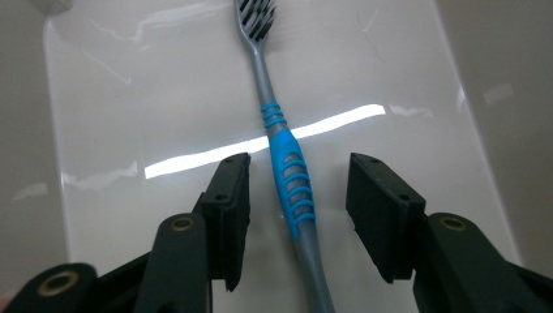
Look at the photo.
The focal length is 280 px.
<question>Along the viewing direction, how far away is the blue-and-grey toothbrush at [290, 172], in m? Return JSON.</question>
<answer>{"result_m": 0.095}</answer>
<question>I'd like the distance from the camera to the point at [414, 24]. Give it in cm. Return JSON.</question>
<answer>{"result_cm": 12.4}</answer>
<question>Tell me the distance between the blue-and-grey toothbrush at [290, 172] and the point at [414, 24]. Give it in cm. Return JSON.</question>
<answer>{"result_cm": 9.0}</answer>
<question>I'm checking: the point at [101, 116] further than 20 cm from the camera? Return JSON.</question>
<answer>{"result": false}</answer>
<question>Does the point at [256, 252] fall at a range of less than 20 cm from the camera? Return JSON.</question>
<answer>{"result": true}</answer>
